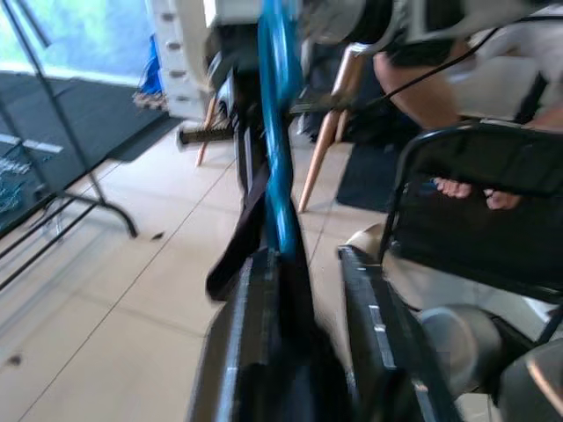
further back: pixel (237, 350) or pixel (434, 310) = pixel (434, 310)
distant one of pixel (64, 385), pixel (431, 30) = pixel (64, 385)
depth reading for pixel (369, 289) = 82 mm
depth to pixel (37, 400) = 892 mm
depth reading for pixel (375, 271) = 90 mm
distance pixel (37, 400) to pixel (369, 289) = 1131 mm
